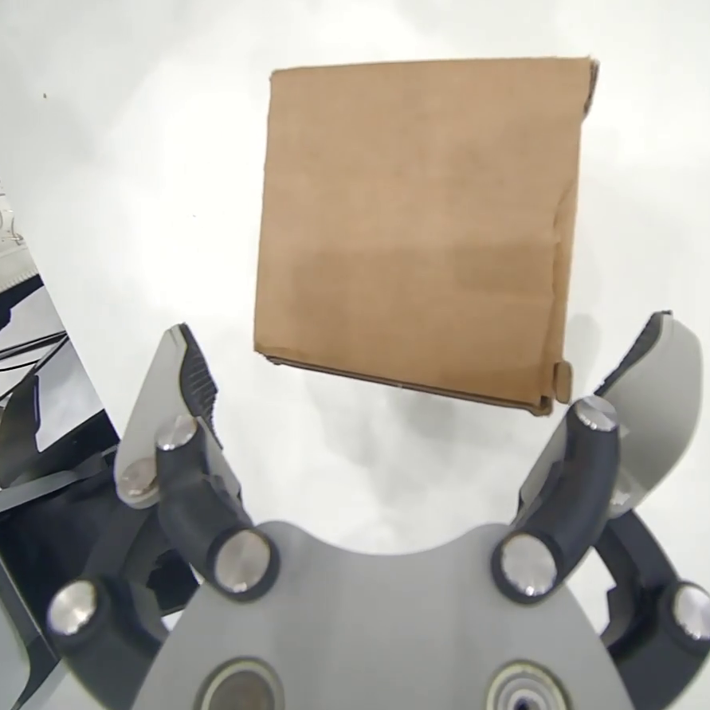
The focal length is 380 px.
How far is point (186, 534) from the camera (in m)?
0.06
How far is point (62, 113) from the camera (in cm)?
21.5
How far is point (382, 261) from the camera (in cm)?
9.7
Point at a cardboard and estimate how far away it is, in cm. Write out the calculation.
Pixel: (420, 192)
Endpoints: (408, 386), (435, 61)
Span in the image = sqrt((435 - 408)^2 + (386 - 61)^2) = 326 px
Actual span: about 7.9 cm
Distance from the camera = focal length * actual span / span in the image = 380 * 7.9 / 326 = 9.2 cm
